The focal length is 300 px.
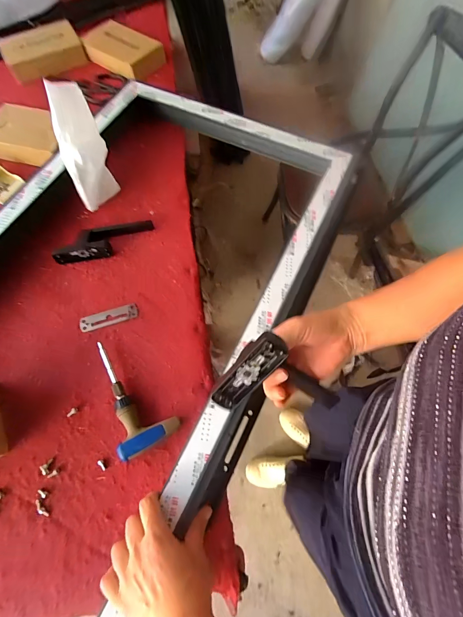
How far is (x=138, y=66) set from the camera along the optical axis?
0.797 m

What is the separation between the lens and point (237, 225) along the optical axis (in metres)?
2.244

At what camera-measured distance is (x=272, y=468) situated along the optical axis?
108.1cm

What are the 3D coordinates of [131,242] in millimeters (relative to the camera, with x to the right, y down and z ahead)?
(-193, -127, 582)

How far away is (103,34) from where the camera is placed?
0.820 metres

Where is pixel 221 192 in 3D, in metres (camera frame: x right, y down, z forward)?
(-0.069, -0.767, 1.996)

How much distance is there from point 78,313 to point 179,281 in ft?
0.602

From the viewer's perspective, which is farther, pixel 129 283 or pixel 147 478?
pixel 129 283

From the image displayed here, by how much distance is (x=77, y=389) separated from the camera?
0.470m

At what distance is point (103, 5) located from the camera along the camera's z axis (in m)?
0.989

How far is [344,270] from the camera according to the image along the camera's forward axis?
4.897ft

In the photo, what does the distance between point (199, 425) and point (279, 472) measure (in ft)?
2.733

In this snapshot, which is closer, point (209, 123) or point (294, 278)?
point (294, 278)

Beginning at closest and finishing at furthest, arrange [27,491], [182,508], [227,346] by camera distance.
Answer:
[182,508]
[27,491]
[227,346]

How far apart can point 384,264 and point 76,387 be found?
59.20 inches

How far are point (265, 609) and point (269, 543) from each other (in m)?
0.176

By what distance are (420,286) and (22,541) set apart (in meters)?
0.595

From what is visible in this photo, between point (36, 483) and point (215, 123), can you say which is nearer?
point (36, 483)

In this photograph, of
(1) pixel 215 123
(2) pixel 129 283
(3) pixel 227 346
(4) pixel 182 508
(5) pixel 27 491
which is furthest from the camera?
(3) pixel 227 346

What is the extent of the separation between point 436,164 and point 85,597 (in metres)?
1.547

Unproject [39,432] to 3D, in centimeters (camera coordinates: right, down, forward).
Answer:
(-28.4, 18.5, 44.8)

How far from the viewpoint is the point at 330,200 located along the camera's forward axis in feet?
1.770

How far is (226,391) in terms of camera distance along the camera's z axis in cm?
32.1
